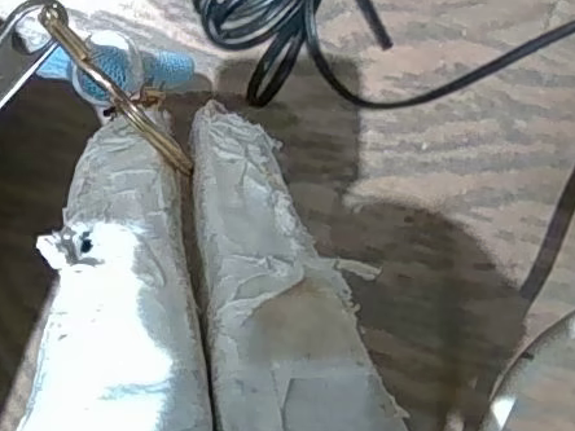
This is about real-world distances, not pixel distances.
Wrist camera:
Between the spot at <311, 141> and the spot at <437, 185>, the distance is 5 cm.
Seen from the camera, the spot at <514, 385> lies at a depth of 31 cm.
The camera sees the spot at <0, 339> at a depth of 29 cm.
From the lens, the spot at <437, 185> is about 32 cm away.
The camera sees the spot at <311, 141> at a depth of 31 cm.
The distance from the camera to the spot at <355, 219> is 31 cm.
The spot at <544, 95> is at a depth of 32 cm.
